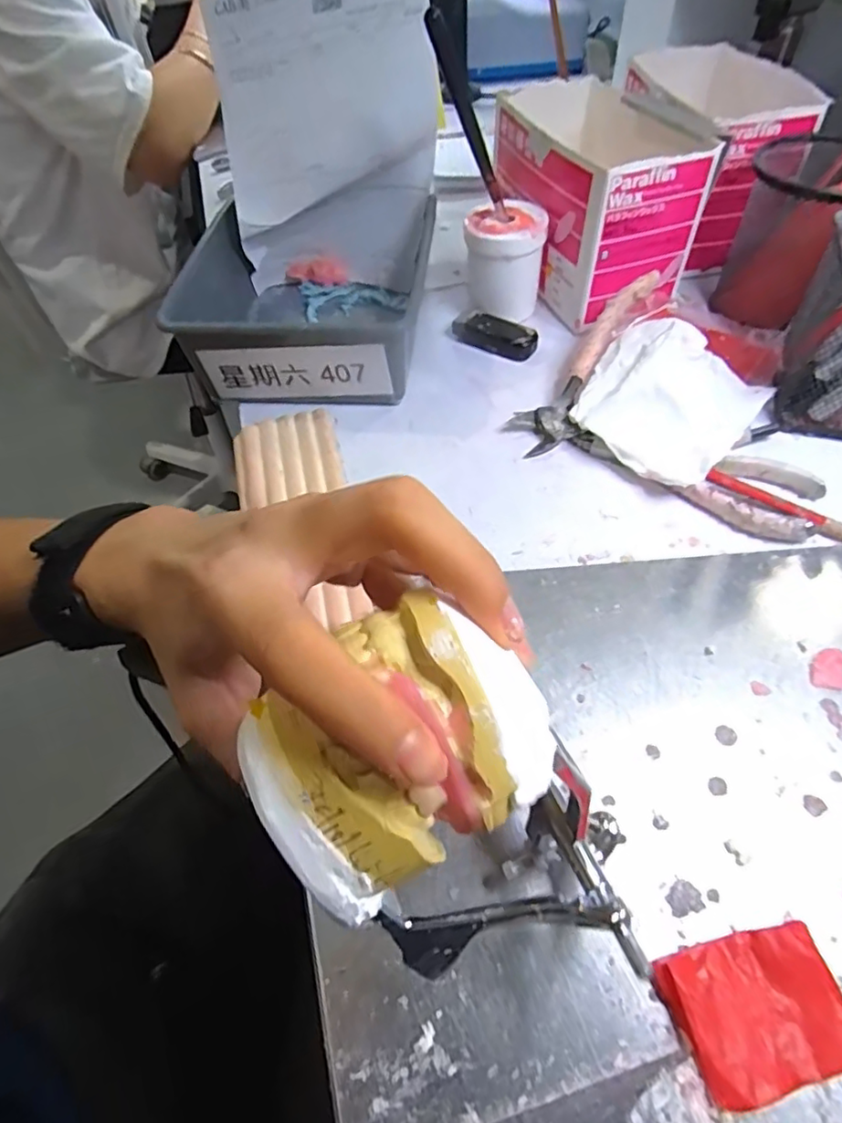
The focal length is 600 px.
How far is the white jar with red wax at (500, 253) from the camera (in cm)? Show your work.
Edges: (508, 199), (509, 322)
Actual size ~ 8.7 cm
Apparent size = sqrt((509 - 508)**2 + (322 - 199)**2) = 123 px
Depth = focal length * actual size / apparent size = 600 * 8.7 / 123 = 42.4 cm
